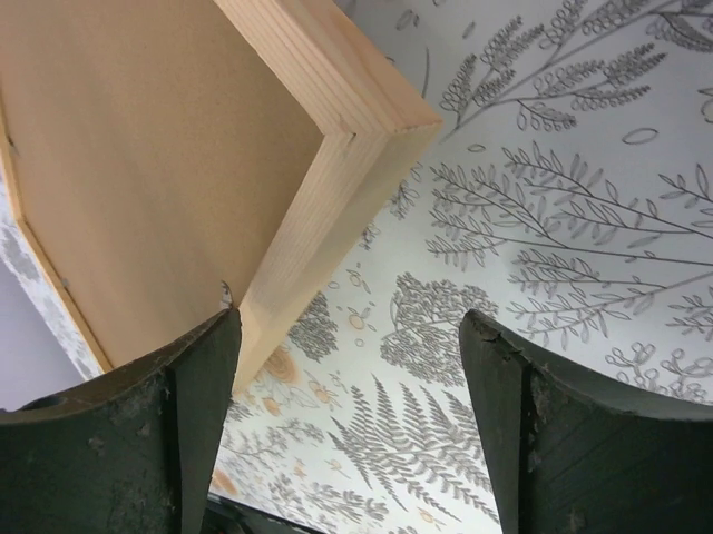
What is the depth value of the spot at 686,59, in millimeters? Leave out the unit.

106

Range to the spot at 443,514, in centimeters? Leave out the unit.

26

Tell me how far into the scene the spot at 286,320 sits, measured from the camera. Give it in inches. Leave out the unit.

7

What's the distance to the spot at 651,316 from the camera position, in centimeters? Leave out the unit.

14

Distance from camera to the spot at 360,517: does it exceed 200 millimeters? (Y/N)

Y

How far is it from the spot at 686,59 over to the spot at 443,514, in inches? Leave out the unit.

10

